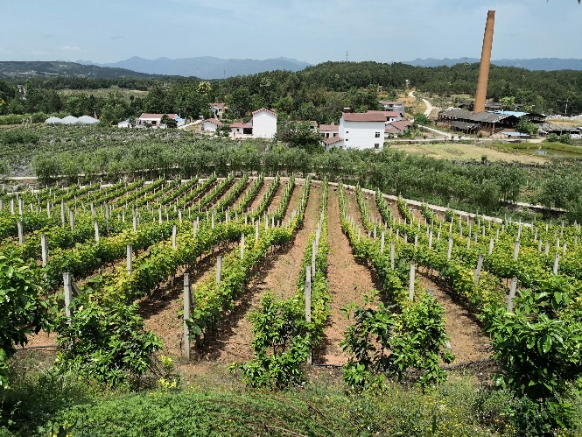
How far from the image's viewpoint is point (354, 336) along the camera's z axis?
865cm

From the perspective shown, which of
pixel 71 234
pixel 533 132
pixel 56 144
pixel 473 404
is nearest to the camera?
pixel 473 404

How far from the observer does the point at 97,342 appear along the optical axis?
7859 millimetres

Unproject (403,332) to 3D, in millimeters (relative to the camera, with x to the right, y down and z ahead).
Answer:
(2334, 2370, 9023)

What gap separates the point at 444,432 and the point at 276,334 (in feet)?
11.9

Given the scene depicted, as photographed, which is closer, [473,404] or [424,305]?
[473,404]

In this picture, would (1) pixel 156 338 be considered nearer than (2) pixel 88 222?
Yes

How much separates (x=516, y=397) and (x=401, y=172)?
2946 cm

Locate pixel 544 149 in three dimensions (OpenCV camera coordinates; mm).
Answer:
(36900, -10052, 62969)

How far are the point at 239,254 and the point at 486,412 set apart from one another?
10.6m

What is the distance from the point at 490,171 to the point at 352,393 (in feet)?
111

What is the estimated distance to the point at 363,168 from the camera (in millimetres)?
38000

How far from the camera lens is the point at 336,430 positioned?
5.98m

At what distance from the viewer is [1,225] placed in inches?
633

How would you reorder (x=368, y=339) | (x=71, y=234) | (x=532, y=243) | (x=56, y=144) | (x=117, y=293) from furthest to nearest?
(x=56, y=144) → (x=532, y=243) → (x=71, y=234) → (x=117, y=293) → (x=368, y=339)

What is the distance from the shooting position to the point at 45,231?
53.1 feet

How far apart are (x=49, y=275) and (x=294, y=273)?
8461mm

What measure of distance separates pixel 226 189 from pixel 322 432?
1165 inches

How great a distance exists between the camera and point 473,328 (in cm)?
1252

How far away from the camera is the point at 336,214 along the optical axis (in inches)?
1141

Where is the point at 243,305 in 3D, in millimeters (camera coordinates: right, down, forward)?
(-1441, 2641, 13203)

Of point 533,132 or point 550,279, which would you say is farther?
point 533,132

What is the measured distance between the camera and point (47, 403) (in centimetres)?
622
